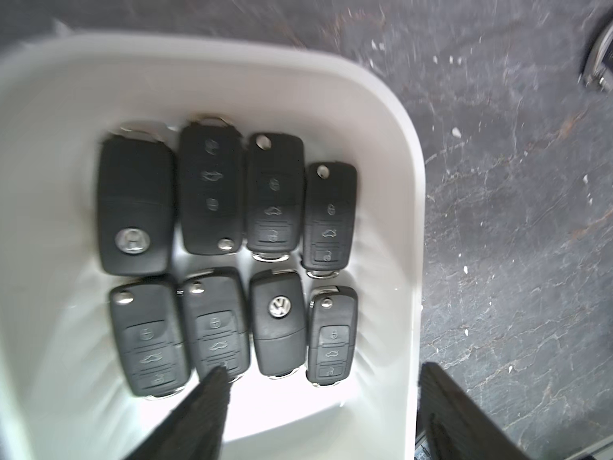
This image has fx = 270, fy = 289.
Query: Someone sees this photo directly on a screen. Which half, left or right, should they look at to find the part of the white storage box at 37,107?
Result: left
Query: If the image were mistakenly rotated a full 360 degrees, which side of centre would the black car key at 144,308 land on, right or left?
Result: left
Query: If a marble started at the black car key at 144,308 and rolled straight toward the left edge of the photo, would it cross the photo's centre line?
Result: no
